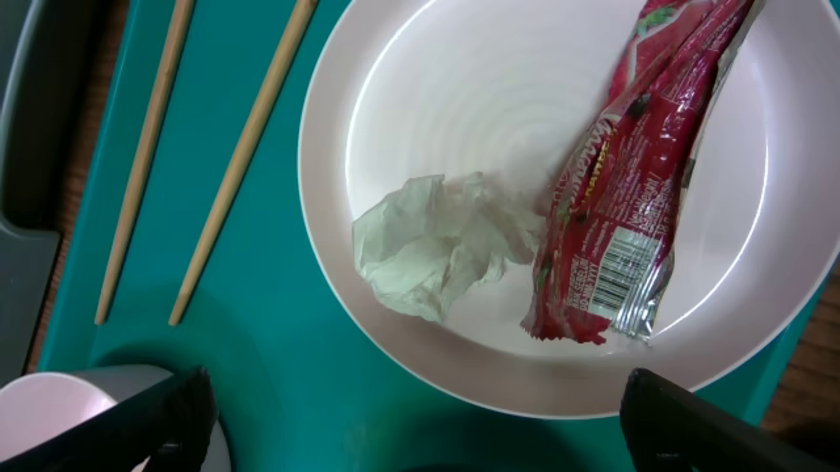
Camera-frame coordinates of the white tissue (x right, y down, z forward), in cm?
(0.9, -0.1, 14.3)
Locate the red wrapper in 3D relative to the camera. Output x, y, z in cm, where the axes are x right, y down, z forward.
(6.5, 1.2, 14.9)
